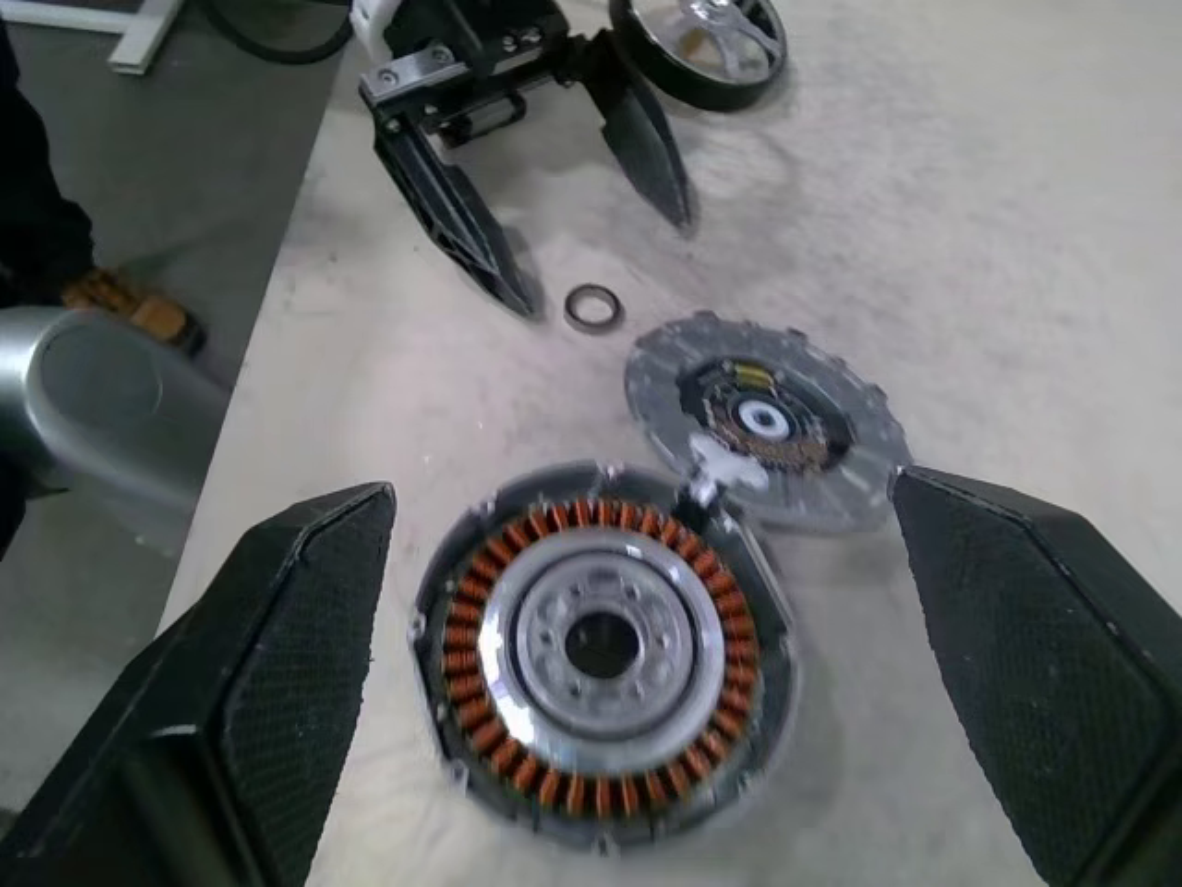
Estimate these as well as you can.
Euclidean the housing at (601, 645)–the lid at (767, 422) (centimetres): 9.3
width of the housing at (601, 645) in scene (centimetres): 9.0
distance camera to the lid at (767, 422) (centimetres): 23.0
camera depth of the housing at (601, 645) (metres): 0.178
